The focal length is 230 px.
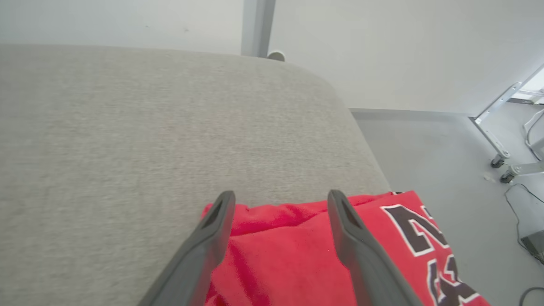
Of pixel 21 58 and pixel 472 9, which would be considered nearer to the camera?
pixel 21 58

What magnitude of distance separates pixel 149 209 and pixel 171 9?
1.258 ft

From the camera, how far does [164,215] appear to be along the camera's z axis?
17.9cm

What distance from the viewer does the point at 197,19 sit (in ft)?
1.421

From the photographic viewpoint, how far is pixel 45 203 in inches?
6.46

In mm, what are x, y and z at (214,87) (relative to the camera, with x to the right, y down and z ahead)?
(-74, -85, 300)

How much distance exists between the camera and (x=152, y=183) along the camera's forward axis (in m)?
0.194

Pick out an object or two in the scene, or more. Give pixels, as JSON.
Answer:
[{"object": "garment", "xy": [290, 269]}]

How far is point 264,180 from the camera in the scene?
21.9cm

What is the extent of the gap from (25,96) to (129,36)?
249 mm

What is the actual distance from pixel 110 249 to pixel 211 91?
0.201 m

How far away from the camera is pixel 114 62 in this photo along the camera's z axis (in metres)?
0.291

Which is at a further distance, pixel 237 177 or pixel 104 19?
pixel 104 19

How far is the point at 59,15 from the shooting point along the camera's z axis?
1.181 ft

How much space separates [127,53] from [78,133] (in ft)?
0.512

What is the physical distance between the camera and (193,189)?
0.199 metres

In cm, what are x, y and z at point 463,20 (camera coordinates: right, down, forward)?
(52.6, -36.6, 60.7)

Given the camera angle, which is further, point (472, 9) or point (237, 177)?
point (472, 9)
